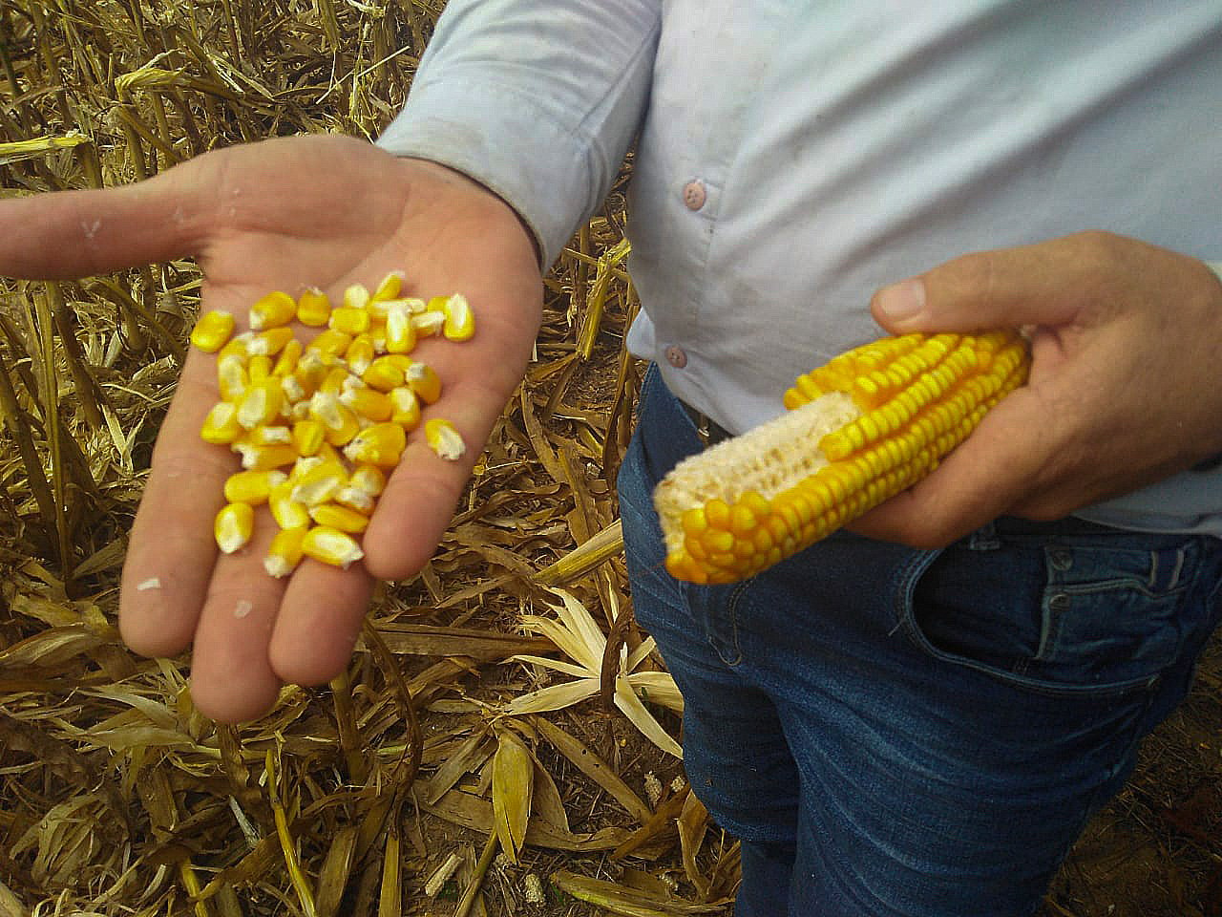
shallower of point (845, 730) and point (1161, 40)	Point (1161, 40)
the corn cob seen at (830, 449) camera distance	435 millimeters
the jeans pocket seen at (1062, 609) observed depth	496 millimeters
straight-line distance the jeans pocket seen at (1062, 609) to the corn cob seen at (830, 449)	132 millimeters
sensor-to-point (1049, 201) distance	466 millimeters
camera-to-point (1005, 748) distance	526 millimeters
